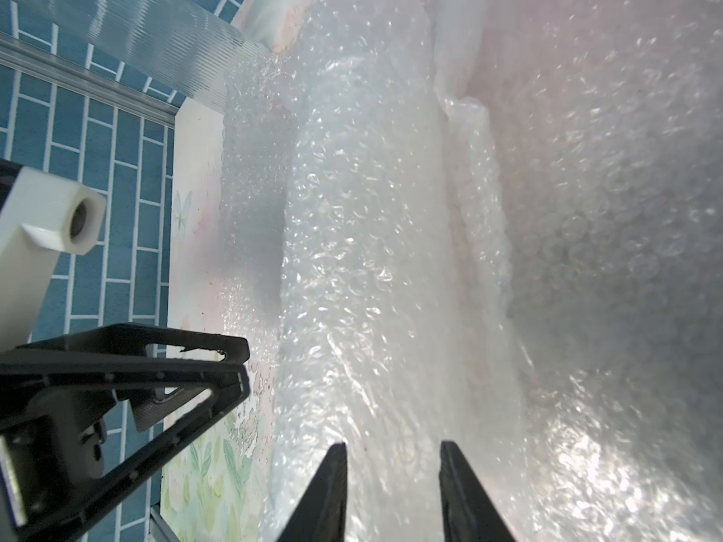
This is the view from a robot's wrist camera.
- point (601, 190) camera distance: 12 centimetres
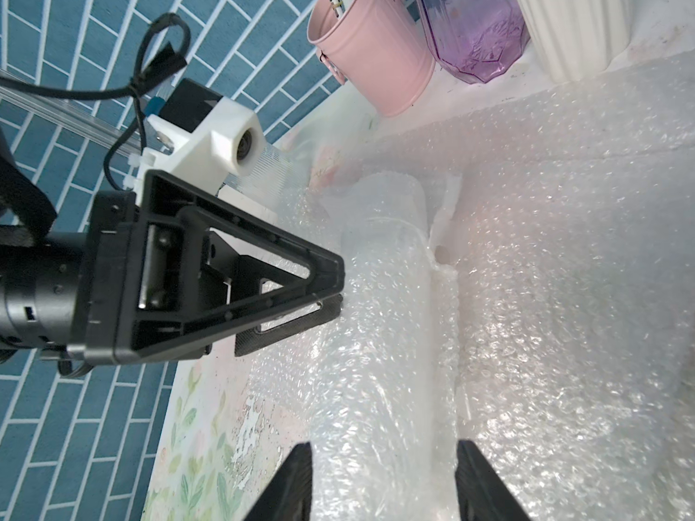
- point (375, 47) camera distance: 33 centimetres
